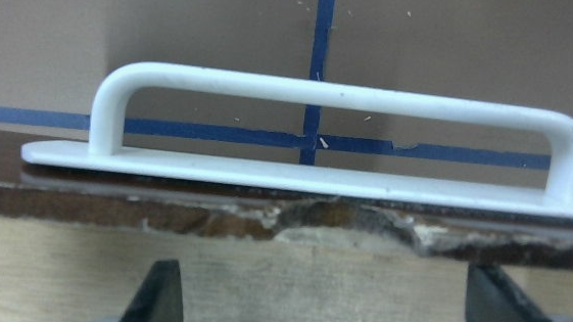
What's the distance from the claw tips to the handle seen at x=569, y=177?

approx. 8.9 centimetres

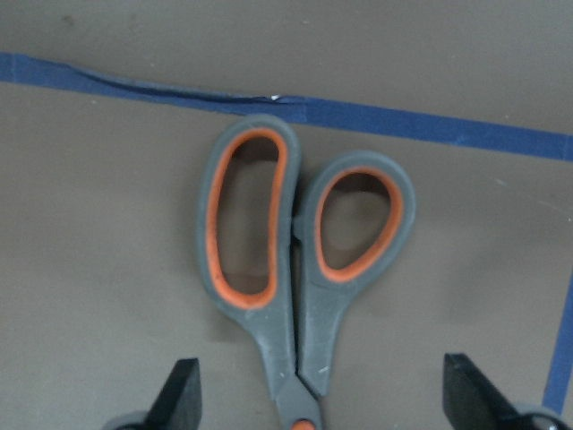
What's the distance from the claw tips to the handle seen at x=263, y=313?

approx. 3.1 centimetres

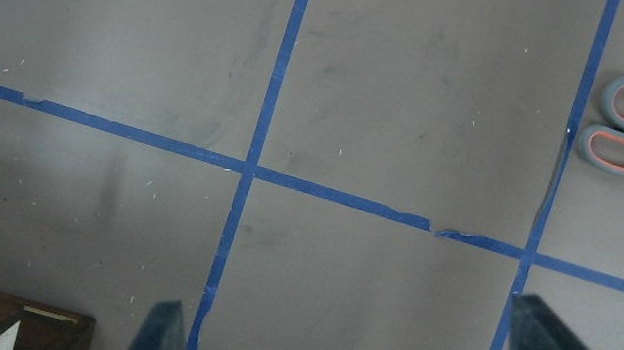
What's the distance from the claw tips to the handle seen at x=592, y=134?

approx. 34.0 centimetres

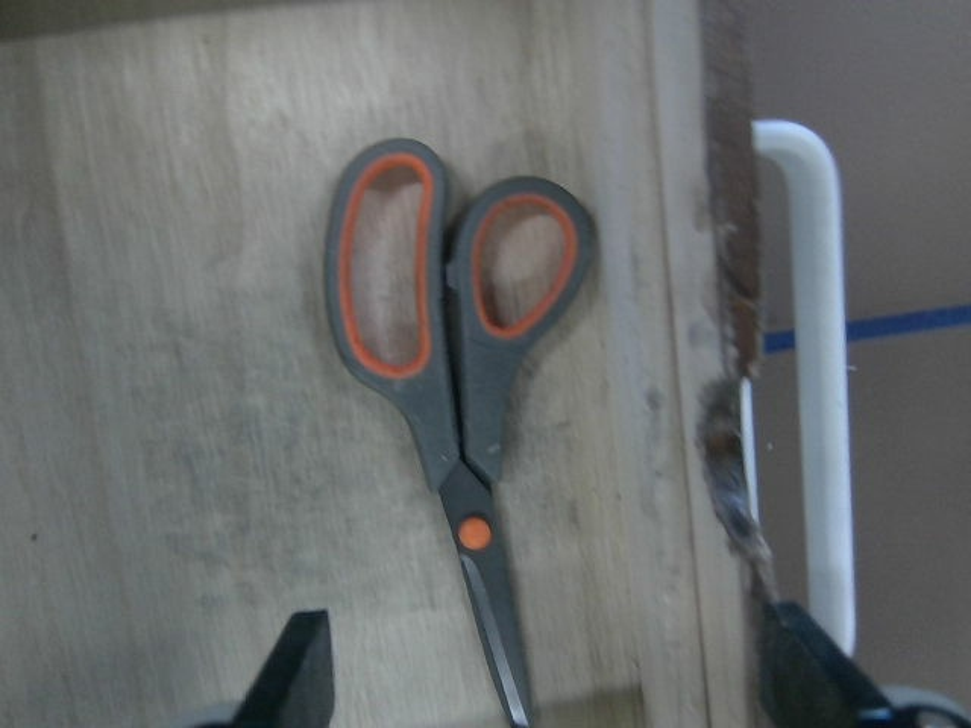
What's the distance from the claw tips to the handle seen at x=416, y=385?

approx. 7.8 centimetres

